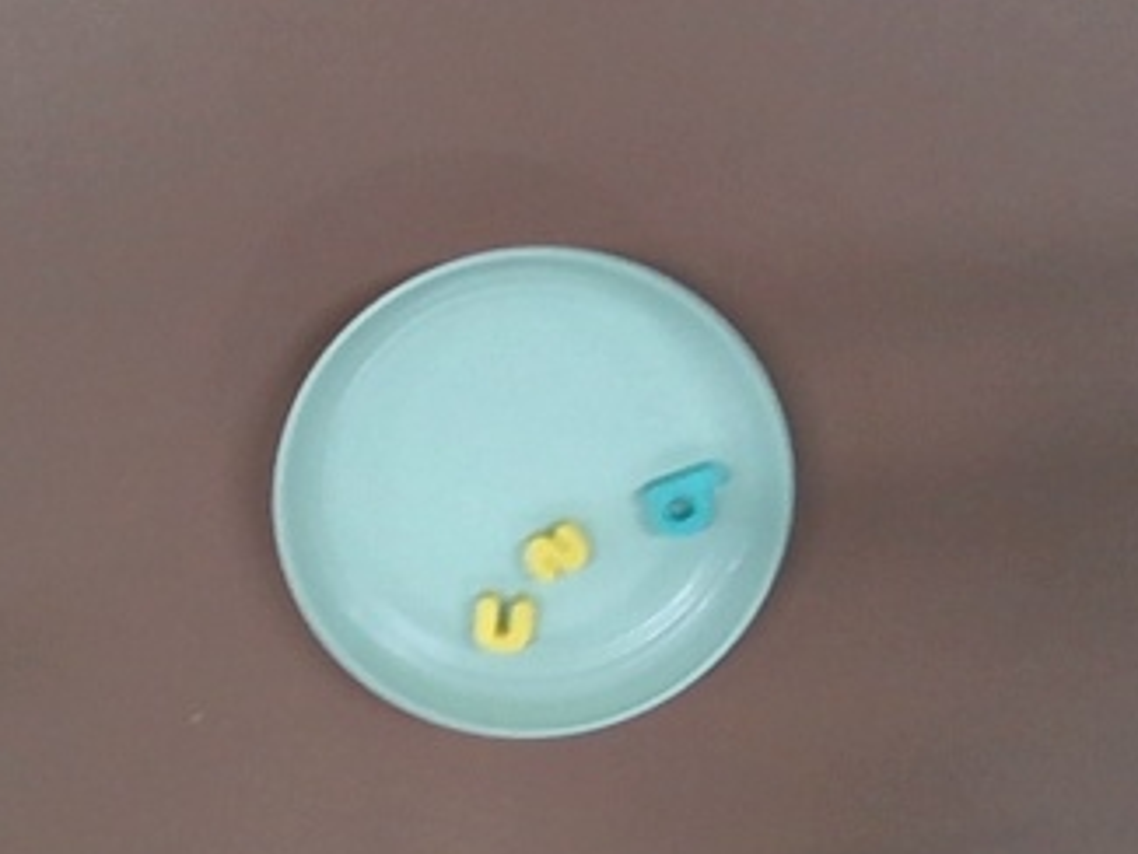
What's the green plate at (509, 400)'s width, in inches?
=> 7.8 in
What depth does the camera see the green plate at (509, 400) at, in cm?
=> 52.7 cm
